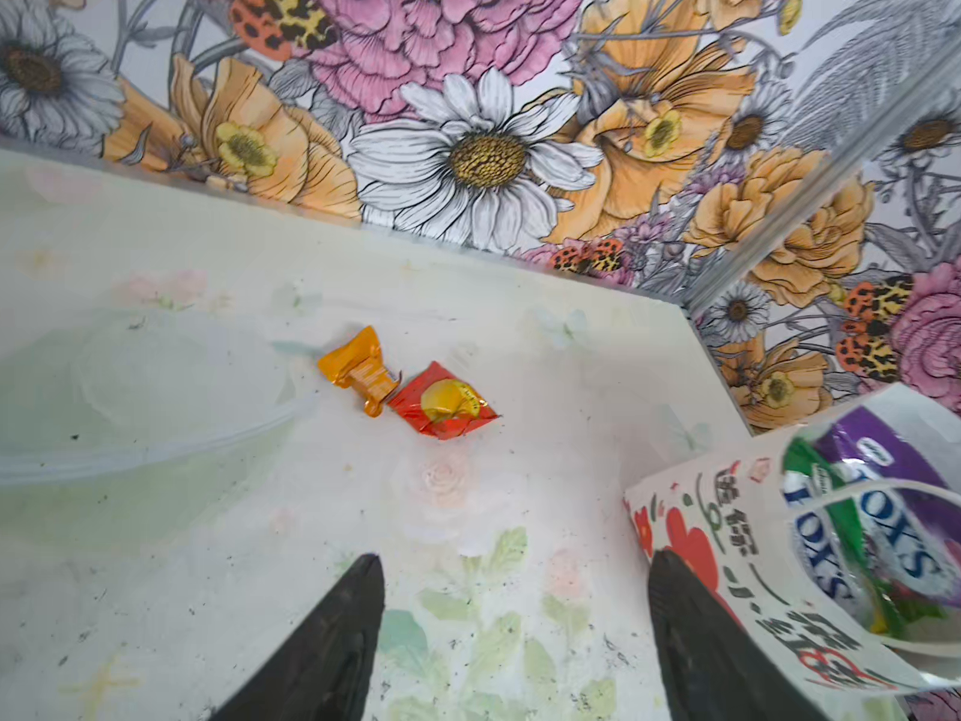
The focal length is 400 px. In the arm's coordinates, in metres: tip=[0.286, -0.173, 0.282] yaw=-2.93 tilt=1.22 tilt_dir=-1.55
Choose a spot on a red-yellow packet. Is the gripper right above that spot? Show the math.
Red-yellow packet: at (439, 404)
Going straight down, the gripper lands at: (346, 673)
Error right in the image ≈ 0.034 m
Error up in the image ≈ 0.206 m
Image right, in the arm's axes = (cos(yaw), sin(yaw)) = (cos(-2.93), sin(-2.93)) = (-0.978, -0.210)
Image up, in the arm's axes = (-sin(yaw), cos(yaw)) = (0.210, -0.978)
Move = error right · image right + error up · image up = 0.034 · (-0.978, -0.210) + 0.206 · (0.210, -0.978) = (0.010, -0.209) m
Goal = tip + move = (0.286, -0.173) + (0.010, -0.209) = (0.296, -0.382) m
Length of the move = √(0.010² + (-0.209)²) = 0.209 m
Lined up (within 0.02 m)? 0.209 ≥ 0.02, so no
